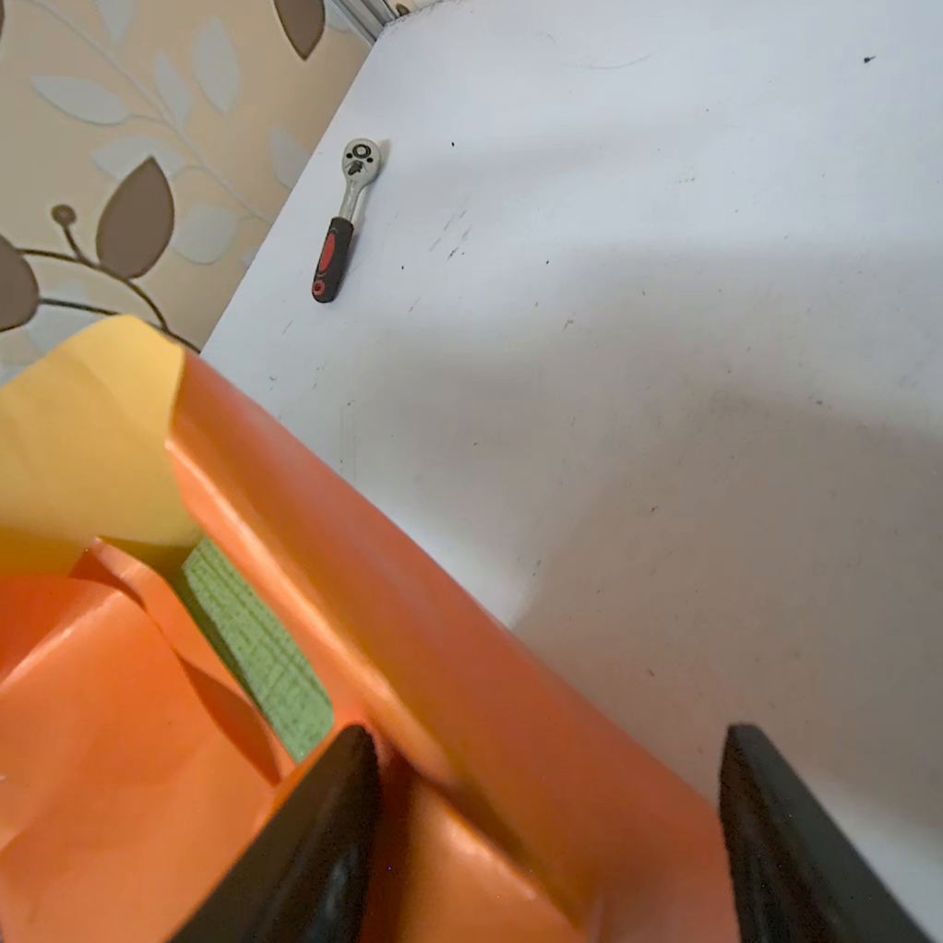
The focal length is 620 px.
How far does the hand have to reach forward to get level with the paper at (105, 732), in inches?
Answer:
about 1.0in
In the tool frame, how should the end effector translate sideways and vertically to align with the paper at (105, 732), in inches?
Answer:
3.6in to the left / 1.0in down
